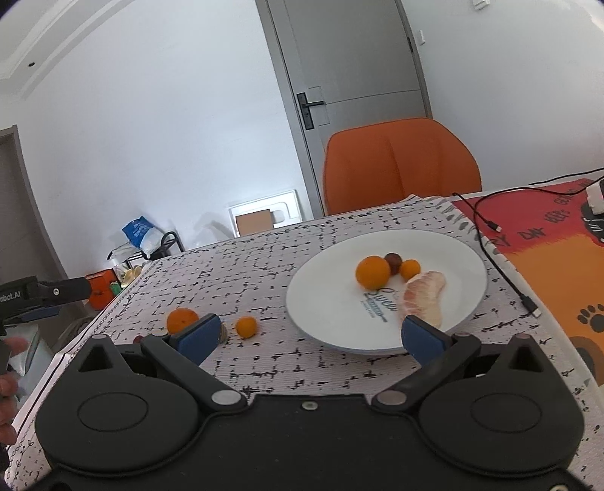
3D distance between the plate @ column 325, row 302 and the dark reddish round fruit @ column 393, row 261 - 9 centimetres.
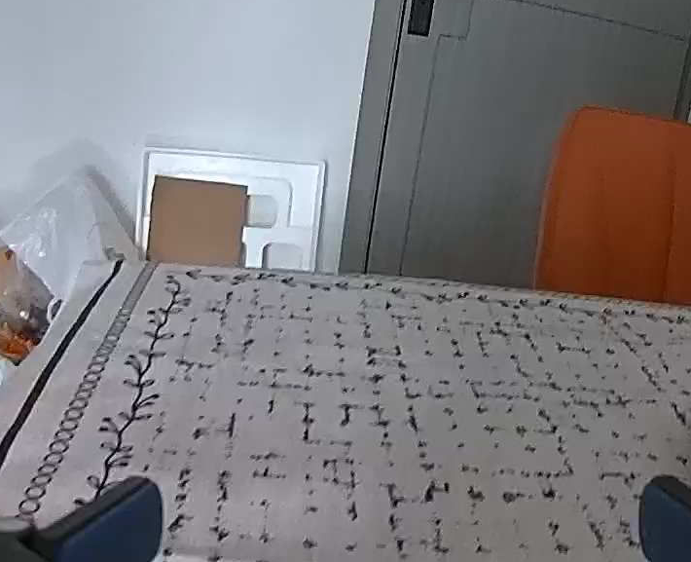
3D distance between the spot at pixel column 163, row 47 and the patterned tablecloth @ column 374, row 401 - 150 centimetres.
